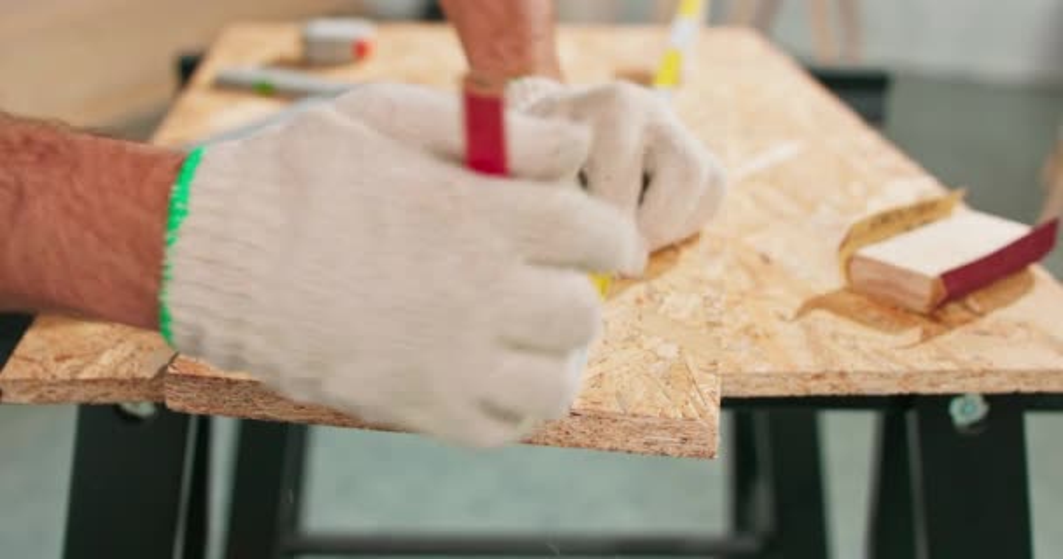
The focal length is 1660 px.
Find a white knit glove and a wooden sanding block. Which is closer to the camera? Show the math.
White knit glove: at (397, 264), depth ≈ 64.2 cm
Wooden sanding block: at (937, 252), depth ≈ 84.9 cm
Depths: 64.2 < 84.9
Closer to the camera: white knit glove
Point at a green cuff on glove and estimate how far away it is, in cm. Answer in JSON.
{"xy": [173, 233], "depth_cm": 66.4}
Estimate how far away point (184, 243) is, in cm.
66.1
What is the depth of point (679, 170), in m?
0.82
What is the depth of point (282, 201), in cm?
65.5
